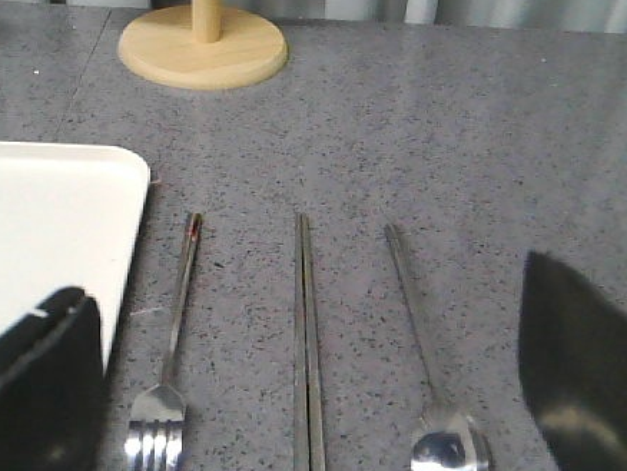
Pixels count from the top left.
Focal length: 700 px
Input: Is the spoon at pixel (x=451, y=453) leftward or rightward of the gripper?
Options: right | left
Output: right
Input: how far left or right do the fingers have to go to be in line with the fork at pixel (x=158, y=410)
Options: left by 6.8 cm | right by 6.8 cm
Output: left by 6.8 cm
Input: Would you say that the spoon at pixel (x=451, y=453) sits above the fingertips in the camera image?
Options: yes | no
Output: no
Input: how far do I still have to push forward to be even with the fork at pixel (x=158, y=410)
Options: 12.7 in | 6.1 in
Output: 6.1 in
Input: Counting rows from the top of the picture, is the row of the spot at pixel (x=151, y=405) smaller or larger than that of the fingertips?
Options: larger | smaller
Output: larger
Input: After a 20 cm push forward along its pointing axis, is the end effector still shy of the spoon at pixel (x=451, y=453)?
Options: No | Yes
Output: No
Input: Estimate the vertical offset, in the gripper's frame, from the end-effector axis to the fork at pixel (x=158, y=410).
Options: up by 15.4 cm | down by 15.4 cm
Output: down by 15.4 cm
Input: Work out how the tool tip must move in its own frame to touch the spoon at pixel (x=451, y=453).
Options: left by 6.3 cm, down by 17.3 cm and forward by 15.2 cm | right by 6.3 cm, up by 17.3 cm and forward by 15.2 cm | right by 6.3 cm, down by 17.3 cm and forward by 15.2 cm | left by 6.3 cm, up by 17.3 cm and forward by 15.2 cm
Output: right by 6.3 cm, down by 17.3 cm and forward by 15.2 cm
